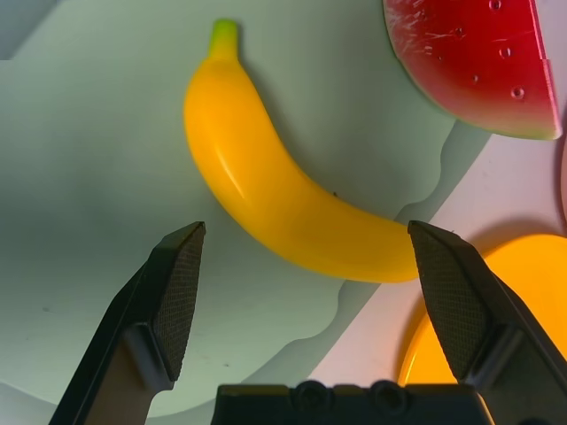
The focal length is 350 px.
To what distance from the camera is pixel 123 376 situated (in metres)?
0.075

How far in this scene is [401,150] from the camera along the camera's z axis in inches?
7.42

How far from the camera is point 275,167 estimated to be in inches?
6.06

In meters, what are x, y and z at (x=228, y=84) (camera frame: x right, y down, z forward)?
(-0.021, -0.053, 0.144)

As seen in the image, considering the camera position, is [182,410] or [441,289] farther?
[182,410]

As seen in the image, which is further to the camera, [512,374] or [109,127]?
[109,127]

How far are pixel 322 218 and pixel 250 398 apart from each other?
108 mm

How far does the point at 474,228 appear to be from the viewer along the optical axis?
0.660 ft

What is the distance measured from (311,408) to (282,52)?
14.2 centimetres

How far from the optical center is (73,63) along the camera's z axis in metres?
0.130

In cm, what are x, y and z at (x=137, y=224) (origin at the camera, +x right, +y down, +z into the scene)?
(-6.0, 0.5, 14.9)

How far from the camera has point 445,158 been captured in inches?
7.85

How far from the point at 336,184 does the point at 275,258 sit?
4.9 centimetres

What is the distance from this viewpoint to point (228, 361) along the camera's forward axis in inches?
6.68

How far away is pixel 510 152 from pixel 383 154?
0.261ft

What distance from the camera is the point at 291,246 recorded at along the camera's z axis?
160 millimetres

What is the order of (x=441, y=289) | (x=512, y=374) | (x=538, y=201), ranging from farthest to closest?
1. (x=538, y=201)
2. (x=441, y=289)
3. (x=512, y=374)

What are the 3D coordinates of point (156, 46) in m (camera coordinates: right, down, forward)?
(-0.049, -0.066, 0.138)

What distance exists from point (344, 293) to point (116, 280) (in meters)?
0.111

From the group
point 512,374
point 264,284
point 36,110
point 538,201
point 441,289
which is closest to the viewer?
point 512,374

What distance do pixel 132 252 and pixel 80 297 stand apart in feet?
0.092

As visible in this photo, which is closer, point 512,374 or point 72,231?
point 512,374

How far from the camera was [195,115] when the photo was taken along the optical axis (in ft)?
0.470
